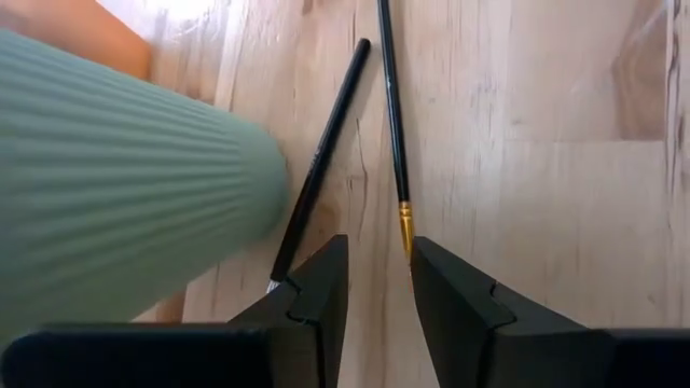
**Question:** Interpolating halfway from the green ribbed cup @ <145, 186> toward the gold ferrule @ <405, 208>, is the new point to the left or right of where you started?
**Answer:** right

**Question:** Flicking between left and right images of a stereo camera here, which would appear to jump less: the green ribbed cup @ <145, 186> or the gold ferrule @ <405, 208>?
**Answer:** the gold ferrule

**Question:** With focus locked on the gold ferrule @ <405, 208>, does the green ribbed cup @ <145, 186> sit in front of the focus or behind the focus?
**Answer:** in front of the focus

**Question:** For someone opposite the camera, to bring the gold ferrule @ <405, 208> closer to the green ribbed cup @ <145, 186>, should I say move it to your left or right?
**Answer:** right

